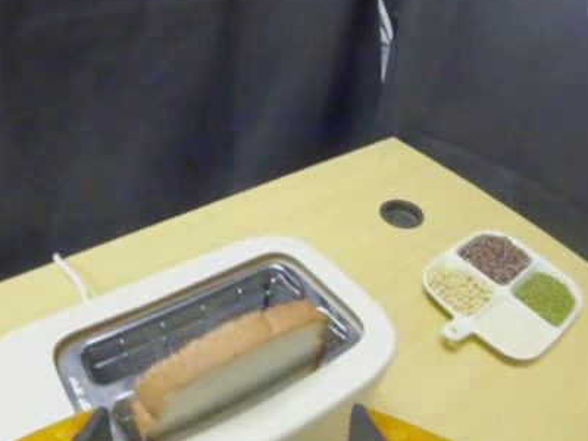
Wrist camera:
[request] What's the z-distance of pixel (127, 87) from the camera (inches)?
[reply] 25.3 in
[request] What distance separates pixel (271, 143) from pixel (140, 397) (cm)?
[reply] 69.7 cm
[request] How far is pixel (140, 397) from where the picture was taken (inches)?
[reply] 6.4 in
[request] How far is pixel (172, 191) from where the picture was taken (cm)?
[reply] 78.3 cm
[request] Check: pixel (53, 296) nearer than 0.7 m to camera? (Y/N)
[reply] Y
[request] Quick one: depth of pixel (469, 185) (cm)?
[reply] 64.8 cm
